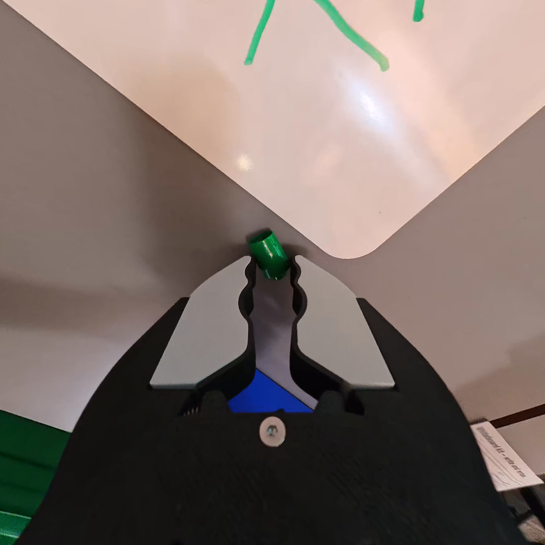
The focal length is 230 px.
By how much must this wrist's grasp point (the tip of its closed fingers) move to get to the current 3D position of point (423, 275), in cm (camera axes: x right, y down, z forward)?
(9.7, 1.0, 0.3)

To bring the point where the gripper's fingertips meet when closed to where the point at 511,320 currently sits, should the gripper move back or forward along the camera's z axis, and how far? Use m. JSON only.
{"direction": "forward", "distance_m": 0.020}

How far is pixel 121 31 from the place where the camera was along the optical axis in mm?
91

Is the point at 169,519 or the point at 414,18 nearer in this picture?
the point at 169,519

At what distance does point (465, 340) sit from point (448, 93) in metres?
0.170

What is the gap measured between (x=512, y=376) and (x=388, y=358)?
22.3 centimetres

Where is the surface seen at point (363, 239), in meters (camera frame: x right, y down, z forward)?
(0.054, -0.019, 0.135)

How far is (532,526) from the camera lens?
2.122 metres

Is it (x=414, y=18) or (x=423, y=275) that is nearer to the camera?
(x=414, y=18)

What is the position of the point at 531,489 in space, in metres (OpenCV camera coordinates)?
(1.273, 1.066, 1.125)

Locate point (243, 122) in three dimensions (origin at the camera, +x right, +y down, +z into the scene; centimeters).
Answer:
(-1.3, -7.0, 10.6)

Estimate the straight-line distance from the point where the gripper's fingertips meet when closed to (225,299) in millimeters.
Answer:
58

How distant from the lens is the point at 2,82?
0.103m

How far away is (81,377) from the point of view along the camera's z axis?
0.232 metres

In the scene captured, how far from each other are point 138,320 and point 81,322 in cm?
5.0

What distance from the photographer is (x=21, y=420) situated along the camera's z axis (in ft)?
1.206

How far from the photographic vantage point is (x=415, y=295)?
0.156 metres

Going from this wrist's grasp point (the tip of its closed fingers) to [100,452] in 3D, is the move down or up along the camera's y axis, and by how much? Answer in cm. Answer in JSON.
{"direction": "down", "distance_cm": 4.7}

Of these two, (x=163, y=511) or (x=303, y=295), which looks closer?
(x=163, y=511)

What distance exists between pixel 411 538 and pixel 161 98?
0.512 feet

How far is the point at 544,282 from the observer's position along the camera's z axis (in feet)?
0.478

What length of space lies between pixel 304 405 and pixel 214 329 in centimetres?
19.6

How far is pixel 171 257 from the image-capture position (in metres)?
0.149

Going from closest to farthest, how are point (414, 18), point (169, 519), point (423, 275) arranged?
point (169, 519), point (414, 18), point (423, 275)

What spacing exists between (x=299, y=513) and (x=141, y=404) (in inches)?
1.71

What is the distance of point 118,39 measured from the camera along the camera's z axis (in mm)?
93

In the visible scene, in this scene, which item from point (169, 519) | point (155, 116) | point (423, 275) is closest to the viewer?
point (169, 519)
